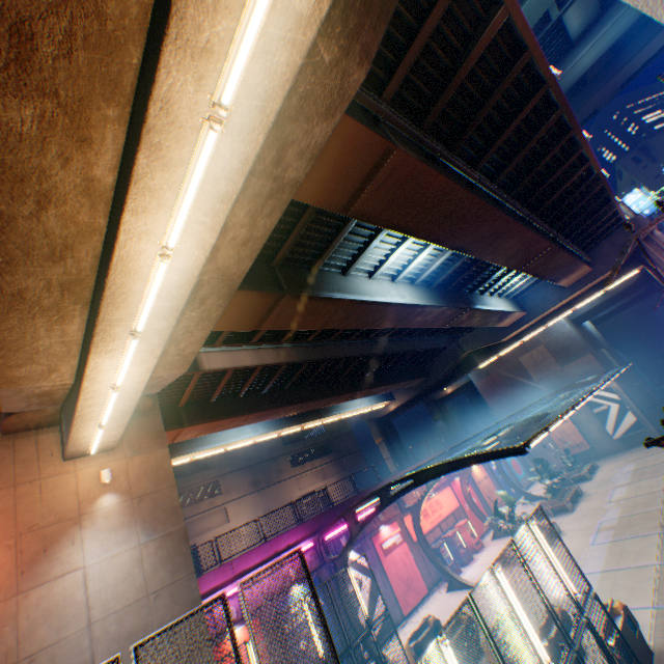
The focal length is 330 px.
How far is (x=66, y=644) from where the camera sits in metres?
9.10

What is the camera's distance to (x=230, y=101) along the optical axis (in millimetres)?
4172

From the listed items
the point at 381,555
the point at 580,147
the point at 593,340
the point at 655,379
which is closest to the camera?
the point at 580,147

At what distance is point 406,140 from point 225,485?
129 ft

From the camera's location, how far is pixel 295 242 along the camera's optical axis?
10938mm

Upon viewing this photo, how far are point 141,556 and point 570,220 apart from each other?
2642 cm

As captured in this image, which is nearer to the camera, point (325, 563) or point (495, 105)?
point (495, 105)

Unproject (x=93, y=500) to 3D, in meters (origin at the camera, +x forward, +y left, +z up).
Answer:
(11.16, 8.01, -5.67)

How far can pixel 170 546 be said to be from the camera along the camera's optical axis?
11633mm

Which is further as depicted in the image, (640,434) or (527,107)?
(640,434)

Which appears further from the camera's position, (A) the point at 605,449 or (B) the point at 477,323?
(A) the point at 605,449

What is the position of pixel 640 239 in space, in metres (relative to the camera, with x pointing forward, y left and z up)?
(23.22, -21.59, 6.49)

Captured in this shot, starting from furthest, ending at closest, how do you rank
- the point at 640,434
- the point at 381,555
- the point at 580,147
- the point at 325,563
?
the point at 640,434
the point at 381,555
the point at 325,563
the point at 580,147

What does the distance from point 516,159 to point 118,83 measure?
1294 centimetres

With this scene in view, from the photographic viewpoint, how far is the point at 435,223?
1118 cm

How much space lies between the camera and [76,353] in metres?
7.93

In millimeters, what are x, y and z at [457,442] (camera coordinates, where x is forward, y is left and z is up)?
(32375, -12191, -10775)

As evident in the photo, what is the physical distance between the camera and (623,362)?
42188mm

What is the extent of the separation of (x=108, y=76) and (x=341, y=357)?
20.1 m

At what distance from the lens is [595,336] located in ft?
136

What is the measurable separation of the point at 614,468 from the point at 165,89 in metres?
37.6

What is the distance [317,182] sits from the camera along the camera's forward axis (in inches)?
303

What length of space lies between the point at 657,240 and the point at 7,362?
113 ft
